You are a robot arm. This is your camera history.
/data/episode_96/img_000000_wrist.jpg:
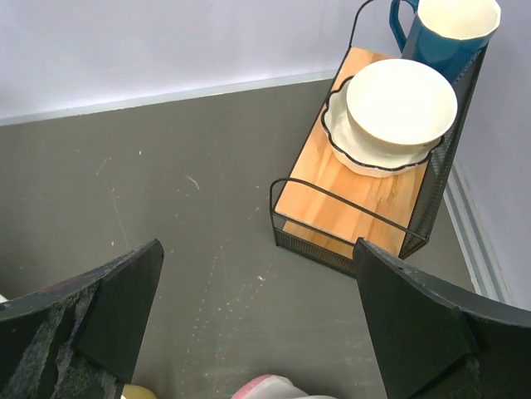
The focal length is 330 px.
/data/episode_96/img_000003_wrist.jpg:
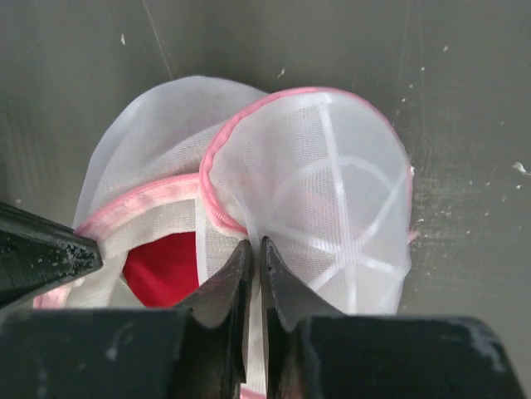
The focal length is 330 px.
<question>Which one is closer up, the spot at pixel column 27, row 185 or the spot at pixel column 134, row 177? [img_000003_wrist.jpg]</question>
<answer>spot at pixel column 134, row 177</answer>
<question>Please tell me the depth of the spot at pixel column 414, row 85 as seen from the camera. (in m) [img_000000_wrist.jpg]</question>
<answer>0.359</answer>
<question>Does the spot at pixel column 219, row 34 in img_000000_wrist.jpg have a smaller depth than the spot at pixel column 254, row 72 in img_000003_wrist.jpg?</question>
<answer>nope</answer>
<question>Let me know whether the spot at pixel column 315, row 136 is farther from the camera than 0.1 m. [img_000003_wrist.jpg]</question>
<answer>yep</answer>
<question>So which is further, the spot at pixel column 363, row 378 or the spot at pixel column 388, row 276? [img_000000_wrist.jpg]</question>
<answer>spot at pixel column 363, row 378</answer>
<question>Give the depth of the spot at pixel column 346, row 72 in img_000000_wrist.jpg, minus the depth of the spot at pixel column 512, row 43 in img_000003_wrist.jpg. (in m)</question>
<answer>0.283</answer>
